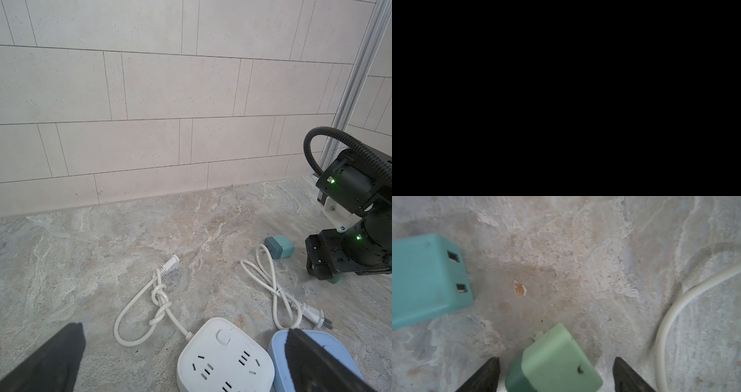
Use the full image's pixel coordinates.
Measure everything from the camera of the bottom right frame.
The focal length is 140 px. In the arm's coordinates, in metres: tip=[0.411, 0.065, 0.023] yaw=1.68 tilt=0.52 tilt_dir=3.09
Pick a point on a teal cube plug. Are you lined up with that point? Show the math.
Teal cube plug: pixel (416, 282)
Going straight down, the gripper lands at: (550, 365)
Gap right in the picture: about -0.069 m
Gap up in the picture: about 0.052 m
Picture right, in the arm's axes = (cos(yaw), sin(yaw)) = (cos(1.68), sin(1.68)) = (-0.109, 0.994)
Picture up, in the arm's axes = (-sin(yaw), cos(yaw)) = (-0.994, -0.109)
Move = gap right * picture right + gap up * picture up = -0.069 * (-0.109, 0.994) + 0.052 * (-0.994, -0.109) = (-0.044, -0.074) m
Target = tip + move = (0.411, 0.065) + (-0.044, -0.074) = (0.367, -0.009) m
Distance to move = sqrt((-0.044)^2 + (-0.074)^2) = 0.086 m
Lined up (within 0.02 m)? 0.086 >= 0.02, so no
